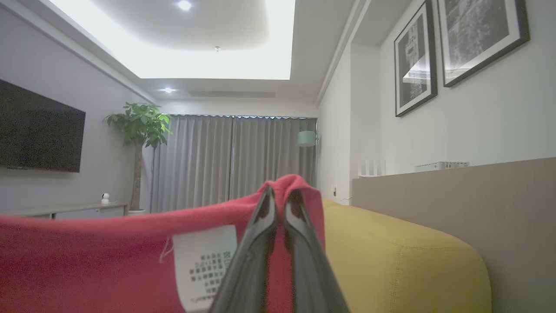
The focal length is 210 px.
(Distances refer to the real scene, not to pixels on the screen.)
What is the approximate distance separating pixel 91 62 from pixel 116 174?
1461 millimetres

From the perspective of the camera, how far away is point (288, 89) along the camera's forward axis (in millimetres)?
3372

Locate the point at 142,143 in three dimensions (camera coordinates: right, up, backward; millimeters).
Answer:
(-2069, 458, -3228)

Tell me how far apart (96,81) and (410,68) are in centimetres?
351.4

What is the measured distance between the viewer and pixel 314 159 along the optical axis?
3813 millimetres

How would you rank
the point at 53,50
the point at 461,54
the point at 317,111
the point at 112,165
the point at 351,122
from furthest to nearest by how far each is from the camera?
the point at 317,111 → the point at 112,165 → the point at 53,50 → the point at 351,122 → the point at 461,54

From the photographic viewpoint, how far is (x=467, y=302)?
1.746ft

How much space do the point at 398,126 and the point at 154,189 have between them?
3.951m

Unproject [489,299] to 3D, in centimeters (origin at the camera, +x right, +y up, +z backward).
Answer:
(56.4, -33.5, -53.6)

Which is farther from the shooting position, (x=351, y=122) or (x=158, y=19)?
(x=158, y=19)

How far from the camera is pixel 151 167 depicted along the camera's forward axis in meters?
3.851

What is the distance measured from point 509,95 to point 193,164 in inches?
154.82

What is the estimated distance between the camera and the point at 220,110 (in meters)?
3.871

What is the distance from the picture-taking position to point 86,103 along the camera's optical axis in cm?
253.1

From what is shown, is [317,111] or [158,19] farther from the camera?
[317,111]

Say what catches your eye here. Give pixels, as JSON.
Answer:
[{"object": "care label", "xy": [203, 265]}]

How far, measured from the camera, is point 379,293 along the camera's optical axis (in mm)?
599

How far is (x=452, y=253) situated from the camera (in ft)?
1.810
